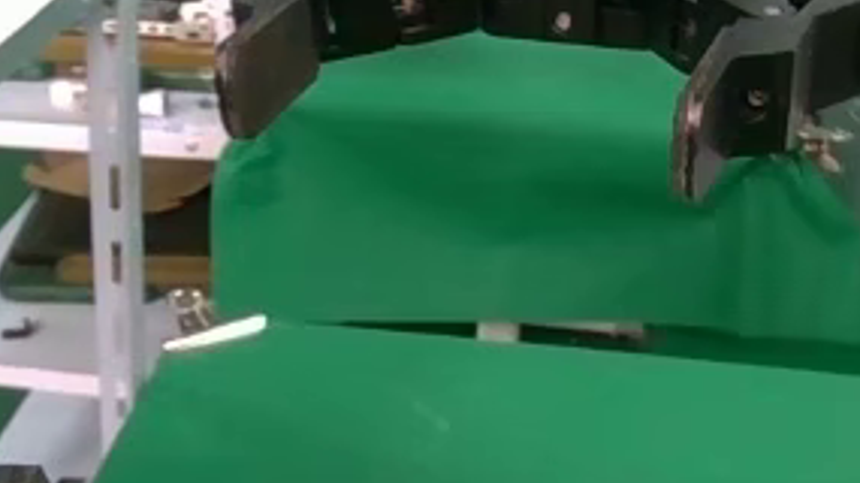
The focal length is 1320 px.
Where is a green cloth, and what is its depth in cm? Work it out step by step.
Position in the image: (454, 188)
Edges: (220, 162), (854, 222)
Size in pixels = √((854 − 220)² + (222 − 162)²) = 637 px
True size ≈ 64.8 cm
Depth = focal length × true size ÷ size in pixels = 1320 × 64.8 ÷ 637 = 134.3 cm
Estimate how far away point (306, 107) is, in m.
1.309
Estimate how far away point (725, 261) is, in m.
1.390
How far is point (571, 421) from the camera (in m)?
0.822
